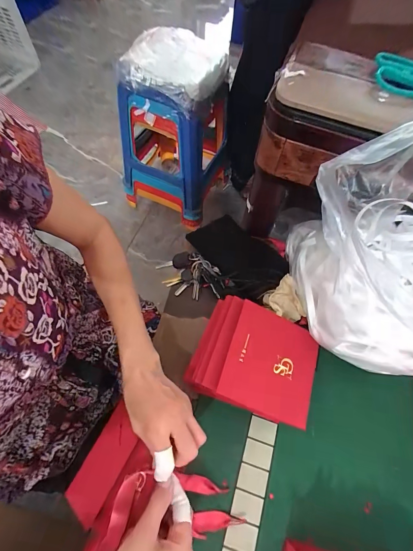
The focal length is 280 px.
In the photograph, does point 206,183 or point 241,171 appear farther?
point 241,171

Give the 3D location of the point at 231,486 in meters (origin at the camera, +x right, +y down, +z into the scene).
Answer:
(0.034, 0.284, 0.373)

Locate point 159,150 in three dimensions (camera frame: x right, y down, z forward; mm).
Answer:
(-217, -571, 1267)

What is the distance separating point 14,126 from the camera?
0.916 ft

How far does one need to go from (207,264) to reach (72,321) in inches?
9.67

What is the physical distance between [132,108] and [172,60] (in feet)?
0.592

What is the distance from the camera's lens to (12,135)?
27.9 centimetres

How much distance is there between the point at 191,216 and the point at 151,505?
97.4 cm

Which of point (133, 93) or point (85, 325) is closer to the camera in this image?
point (85, 325)

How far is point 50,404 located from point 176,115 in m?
0.795

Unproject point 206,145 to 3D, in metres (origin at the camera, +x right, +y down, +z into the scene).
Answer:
(-0.001, -0.535, 1.137)

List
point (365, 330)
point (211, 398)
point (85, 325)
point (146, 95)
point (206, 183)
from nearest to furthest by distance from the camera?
point (365, 330) < point (211, 398) < point (85, 325) < point (146, 95) < point (206, 183)

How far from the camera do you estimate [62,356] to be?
13.97 inches

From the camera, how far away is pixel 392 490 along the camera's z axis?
383mm

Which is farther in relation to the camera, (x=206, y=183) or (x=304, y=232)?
(x=206, y=183)

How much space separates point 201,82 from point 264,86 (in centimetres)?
25.9

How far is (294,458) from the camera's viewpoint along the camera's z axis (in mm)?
395

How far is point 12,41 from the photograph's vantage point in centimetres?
163.7

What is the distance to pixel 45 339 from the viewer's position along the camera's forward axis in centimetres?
32.5

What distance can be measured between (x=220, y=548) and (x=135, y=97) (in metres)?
1.014

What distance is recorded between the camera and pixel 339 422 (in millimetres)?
413

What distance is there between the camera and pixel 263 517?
0.360m

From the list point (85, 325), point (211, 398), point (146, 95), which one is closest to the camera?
point (211, 398)
